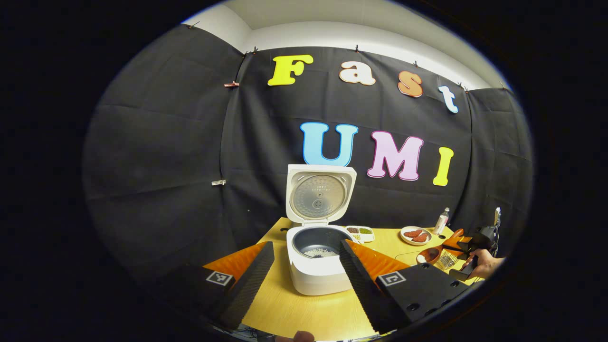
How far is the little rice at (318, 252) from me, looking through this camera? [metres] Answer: 0.503 metres
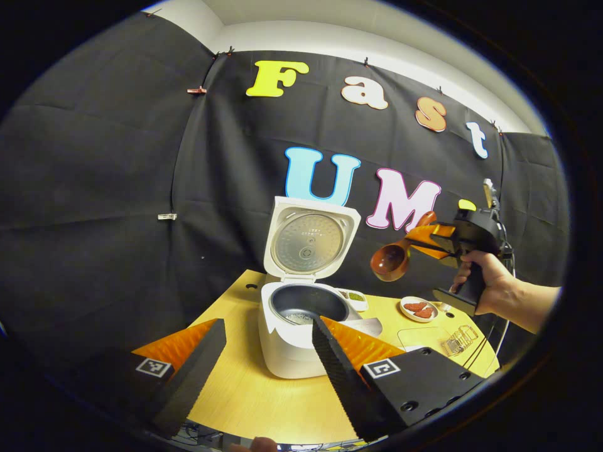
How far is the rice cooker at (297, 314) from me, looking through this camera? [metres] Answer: 0.539 metres
